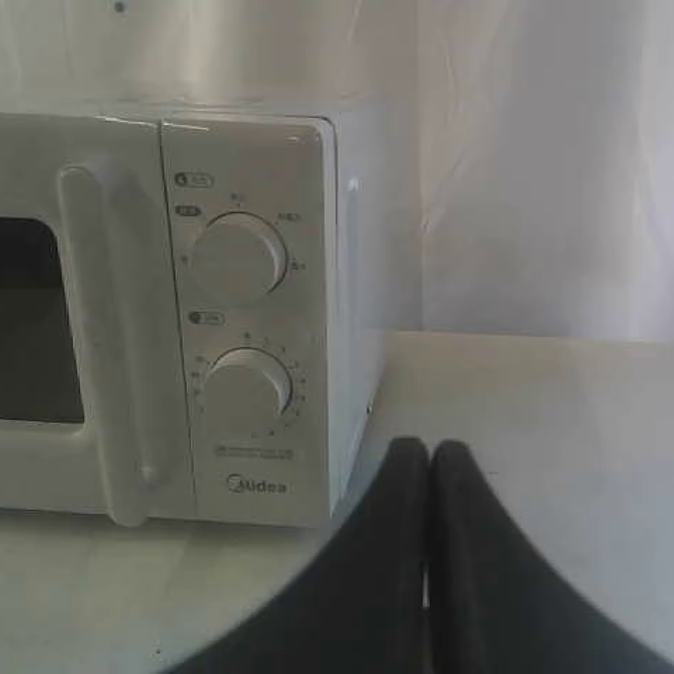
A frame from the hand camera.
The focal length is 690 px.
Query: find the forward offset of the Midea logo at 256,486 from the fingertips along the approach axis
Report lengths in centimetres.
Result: About 18.7 cm
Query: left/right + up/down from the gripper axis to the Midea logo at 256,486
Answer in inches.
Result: Left by 3.2 in, then down by 5.1 in
